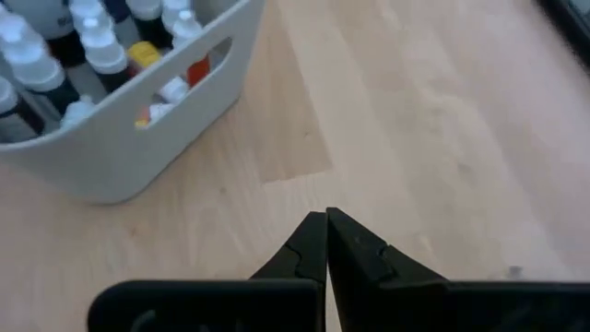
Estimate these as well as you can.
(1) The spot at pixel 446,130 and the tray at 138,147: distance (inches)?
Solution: 8.2 inches
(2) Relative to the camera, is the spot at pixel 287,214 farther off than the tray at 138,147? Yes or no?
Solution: yes
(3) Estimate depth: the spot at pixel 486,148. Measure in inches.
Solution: 9.0 inches
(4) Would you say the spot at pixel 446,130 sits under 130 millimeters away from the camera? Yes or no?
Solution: no
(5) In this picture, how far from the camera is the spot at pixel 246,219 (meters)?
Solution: 0.166 meters
